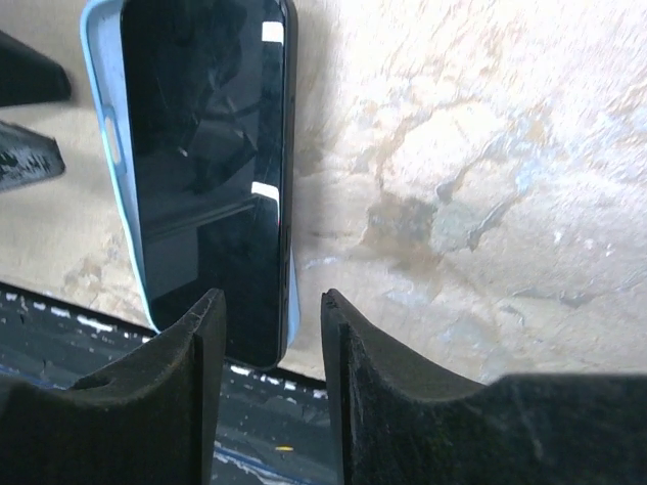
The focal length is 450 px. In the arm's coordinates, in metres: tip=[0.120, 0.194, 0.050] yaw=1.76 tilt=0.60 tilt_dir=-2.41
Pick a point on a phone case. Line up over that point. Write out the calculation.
Phone case: pixel (99, 46)
Spot straight below the gripper: (309, 251)
Offset right in the image ≈ -0.089 m
Offset up in the image ≈ 0.080 m
Image right, in the arm's axes = (cos(yaw), sin(yaw)) = (cos(1.76), sin(1.76)) = (-0.188, 0.982)
Image up, in the arm's axes = (-sin(yaw), cos(yaw)) = (-0.982, -0.188)
Move = offset right * image right + offset up * image up = -0.089 * (-0.188, 0.982) + 0.080 * (-0.982, -0.188) = (-0.062, -0.102) m
New position = tip + move = (0.120, 0.194) + (-0.062, -0.102) = (0.058, 0.092) m
Length of the move = sqrt((-0.062)^2 + (-0.102)^2) = 0.119 m
Already lined up (within 0.02 m)? 0.119 >= 0.02, so no
